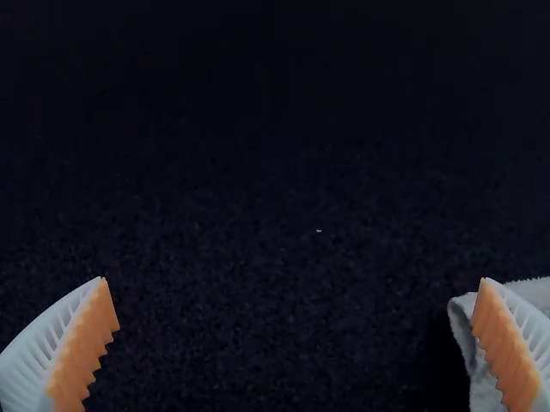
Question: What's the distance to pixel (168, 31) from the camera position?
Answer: 305mm.

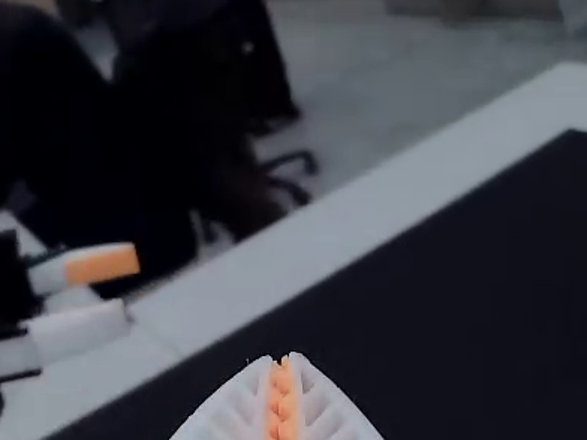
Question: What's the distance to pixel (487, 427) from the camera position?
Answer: 552mm.

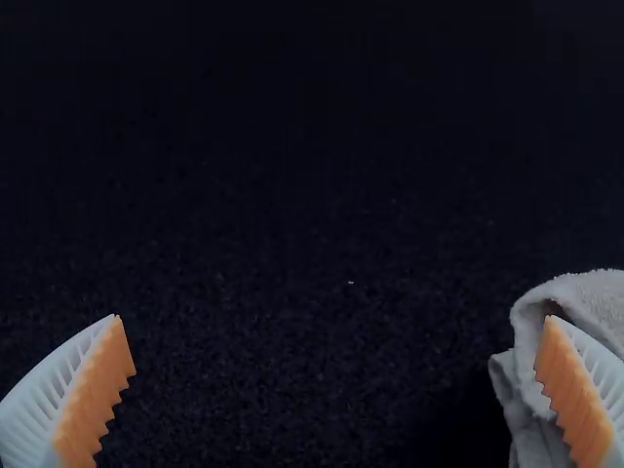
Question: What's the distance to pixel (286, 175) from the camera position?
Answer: 270mm.

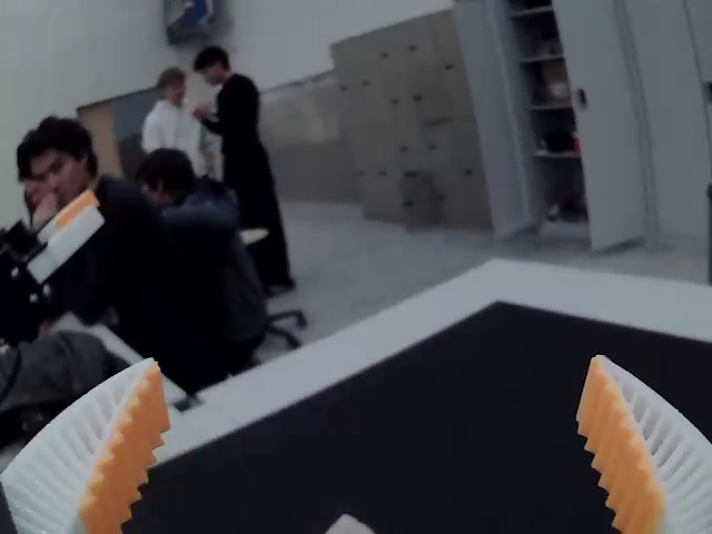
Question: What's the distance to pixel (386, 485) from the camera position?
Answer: 657mm.

